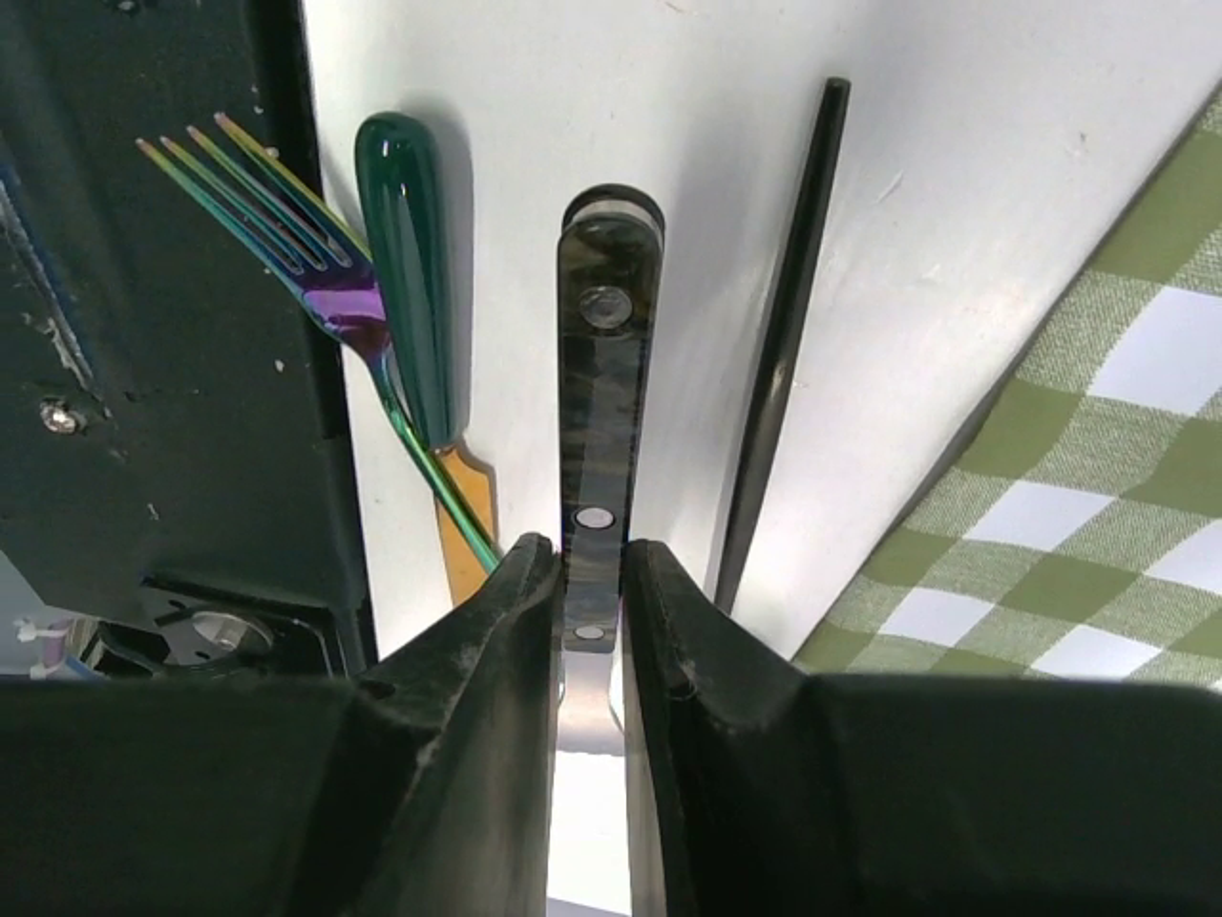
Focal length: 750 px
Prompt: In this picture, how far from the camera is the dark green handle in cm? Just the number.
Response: 12.6

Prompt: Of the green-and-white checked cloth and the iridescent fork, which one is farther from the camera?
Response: green-and-white checked cloth

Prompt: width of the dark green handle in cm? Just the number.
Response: 1.3

